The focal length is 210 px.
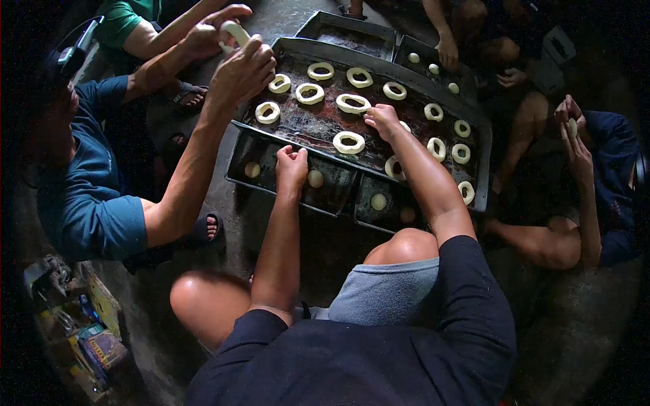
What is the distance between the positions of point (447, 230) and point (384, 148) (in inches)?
12.95

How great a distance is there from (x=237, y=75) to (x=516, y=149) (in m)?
1.025

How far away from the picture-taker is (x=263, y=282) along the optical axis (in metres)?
0.338

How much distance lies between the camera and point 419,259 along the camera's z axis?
0.925 feet

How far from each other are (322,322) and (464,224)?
312 mm

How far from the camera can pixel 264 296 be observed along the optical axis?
32.7 centimetres

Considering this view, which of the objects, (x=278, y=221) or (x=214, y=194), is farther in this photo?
(x=214, y=194)

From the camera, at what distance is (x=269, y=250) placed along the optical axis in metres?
0.356

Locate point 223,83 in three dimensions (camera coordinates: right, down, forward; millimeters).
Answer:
(-152, -168, 230)

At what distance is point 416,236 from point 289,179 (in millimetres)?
249

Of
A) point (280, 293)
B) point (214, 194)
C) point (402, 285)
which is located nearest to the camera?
point (402, 285)

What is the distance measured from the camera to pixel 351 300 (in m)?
0.375

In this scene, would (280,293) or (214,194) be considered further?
(214,194)

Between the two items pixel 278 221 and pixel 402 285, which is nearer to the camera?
pixel 402 285

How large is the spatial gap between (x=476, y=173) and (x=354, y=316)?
1.962ft

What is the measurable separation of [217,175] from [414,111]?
725 mm

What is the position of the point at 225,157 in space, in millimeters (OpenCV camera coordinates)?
(-371, -157, 654)

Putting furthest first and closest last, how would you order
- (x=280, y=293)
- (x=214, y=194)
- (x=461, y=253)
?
(x=214, y=194) → (x=280, y=293) → (x=461, y=253)

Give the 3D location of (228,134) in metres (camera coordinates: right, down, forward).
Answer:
(-0.360, -0.237, 0.637)

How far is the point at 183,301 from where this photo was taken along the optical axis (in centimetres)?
25.7

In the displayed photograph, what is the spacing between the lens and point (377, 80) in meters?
0.581

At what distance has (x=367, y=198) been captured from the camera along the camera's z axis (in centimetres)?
62.7

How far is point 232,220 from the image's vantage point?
658mm
